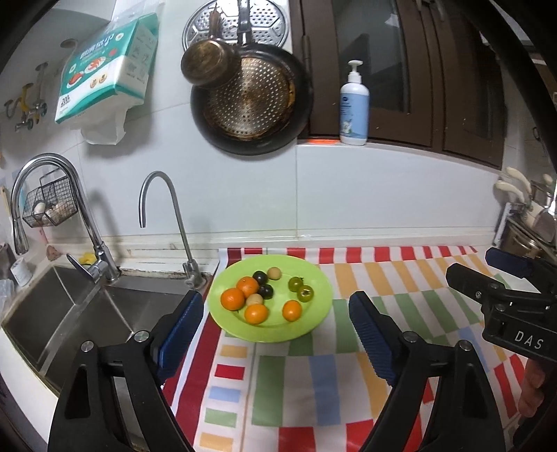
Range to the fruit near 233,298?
330 mm
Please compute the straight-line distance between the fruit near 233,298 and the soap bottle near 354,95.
435 mm
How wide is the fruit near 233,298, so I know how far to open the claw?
40 mm
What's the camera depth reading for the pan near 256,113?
317 mm
